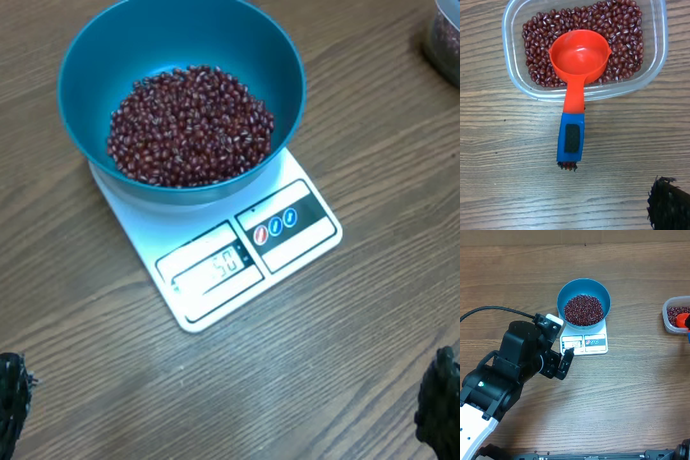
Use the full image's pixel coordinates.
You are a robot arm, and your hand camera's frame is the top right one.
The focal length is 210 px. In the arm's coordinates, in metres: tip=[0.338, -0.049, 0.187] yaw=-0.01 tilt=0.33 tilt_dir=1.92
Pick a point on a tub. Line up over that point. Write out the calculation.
Tub: pixel (515, 80)
Going straight down, the gripper lands at: (564, 139)
Error right in the picture ~ -0.053 m
Error up in the picture ~ 0.053 m
Picture right, in the arm's axes = (cos(yaw), sin(yaw)) = (cos(-0.01), sin(-0.01)) = (1.000, -0.010)
Picture up, in the arm's axes = (-sin(yaw), cos(yaw)) = (0.010, 1.000)
Move = error right * picture right + error up * picture up = -0.053 * (1.000, -0.010) + 0.053 * (0.010, 1.000) = (-0.052, 0.054) m
Target = tip + move = (0.338, -0.049) + (-0.052, 0.054) = (0.286, 0.005) m
Distance to move = sqrt((-0.052)**2 + 0.054**2) = 0.075 m
Lined up already (within 0.02 m)? 0.075 >= 0.02, so no
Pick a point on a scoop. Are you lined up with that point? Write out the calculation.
Scoop: pixel (579, 57)
Going straight down, the gripper lands at: (564, 139)
Error right in the picture ~ 0.012 m
Error up in the picture ~ 0.082 m
Picture right, in the arm's axes = (cos(yaw), sin(yaw)) = (cos(-0.01), sin(-0.01)) = (1.000, -0.010)
Picture up, in the arm's axes = (-sin(yaw), cos(yaw)) = (0.010, 1.000)
Move = error right * picture right + error up * picture up = 0.012 * (1.000, -0.010) + 0.082 * (0.010, 1.000) = (0.013, 0.082) m
Target = tip + move = (0.338, -0.049) + (0.013, 0.082) = (0.351, 0.033) m
Distance to move = sqrt(0.013**2 + 0.082**2) = 0.083 m
Lined up (within 0.02 m)? 0.083 >= 0.02, so no
